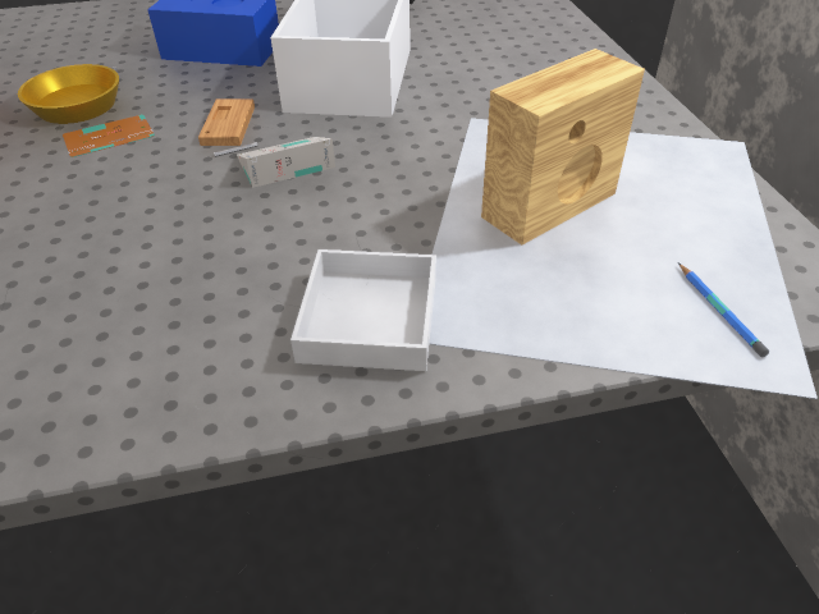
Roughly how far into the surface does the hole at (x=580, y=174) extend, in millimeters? 8 mm
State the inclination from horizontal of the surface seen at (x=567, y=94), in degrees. 1 degree
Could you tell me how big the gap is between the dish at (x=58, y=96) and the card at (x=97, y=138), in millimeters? 16 mm
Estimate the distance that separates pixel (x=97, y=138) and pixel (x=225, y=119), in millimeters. 134 mm
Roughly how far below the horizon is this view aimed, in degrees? 44 degrees
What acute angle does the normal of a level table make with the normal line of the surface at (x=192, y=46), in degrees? 90 degrees
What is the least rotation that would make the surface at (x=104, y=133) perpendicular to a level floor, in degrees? 90 degrees
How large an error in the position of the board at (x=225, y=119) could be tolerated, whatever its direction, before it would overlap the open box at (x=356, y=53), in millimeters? 33 mm
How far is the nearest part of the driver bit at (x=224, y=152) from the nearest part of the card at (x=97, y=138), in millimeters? 84 mm
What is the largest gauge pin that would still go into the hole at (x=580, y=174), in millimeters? 54 mm
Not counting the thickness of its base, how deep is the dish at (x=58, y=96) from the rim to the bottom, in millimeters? 19 mm
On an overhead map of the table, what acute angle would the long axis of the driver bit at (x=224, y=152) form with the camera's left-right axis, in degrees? 26 degrees
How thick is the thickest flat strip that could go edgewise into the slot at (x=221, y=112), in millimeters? 15 mm
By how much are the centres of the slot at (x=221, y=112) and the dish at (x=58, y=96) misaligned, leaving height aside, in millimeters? 180 mm
